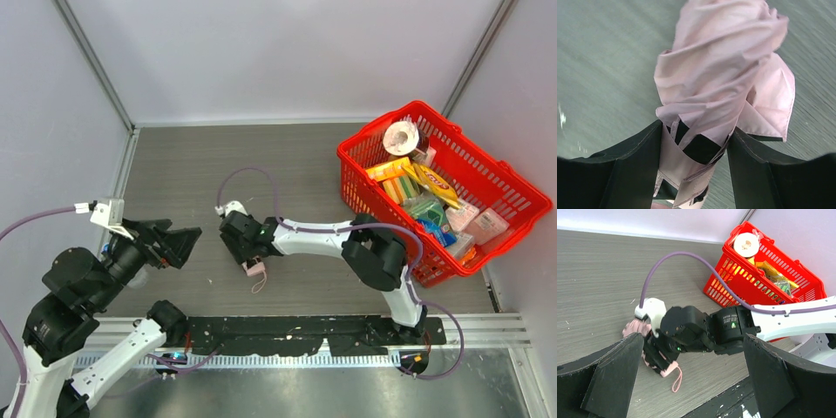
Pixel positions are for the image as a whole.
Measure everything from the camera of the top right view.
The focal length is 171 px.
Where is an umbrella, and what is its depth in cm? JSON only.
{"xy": [718, 65], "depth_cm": 11.1}
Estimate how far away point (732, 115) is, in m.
0.117
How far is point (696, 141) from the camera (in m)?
0.117
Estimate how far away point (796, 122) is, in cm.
16.4
